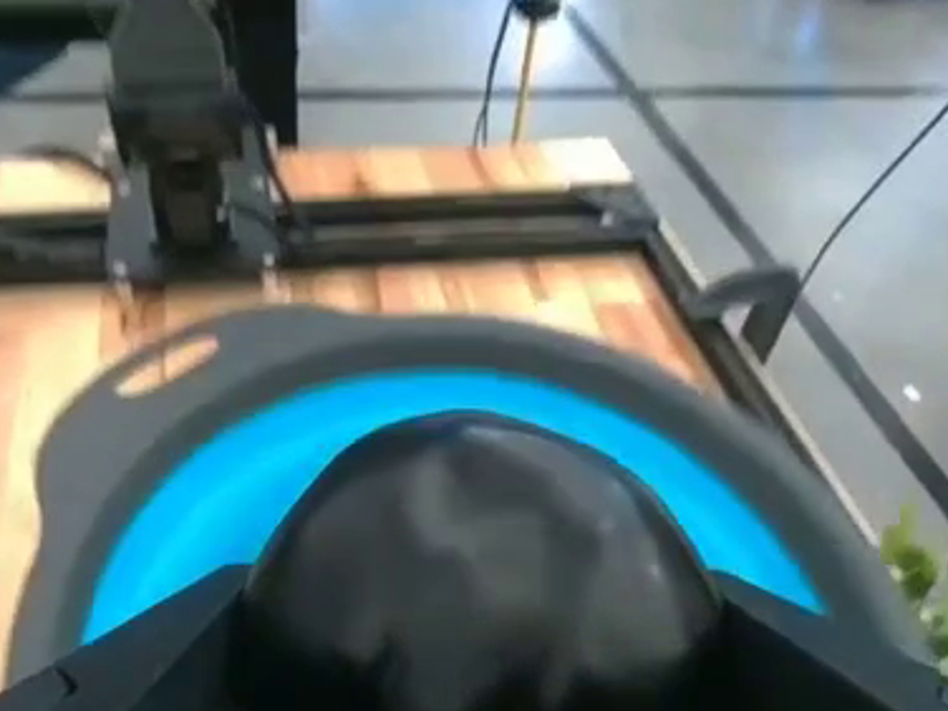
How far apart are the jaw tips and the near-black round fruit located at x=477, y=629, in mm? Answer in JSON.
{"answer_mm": 29}
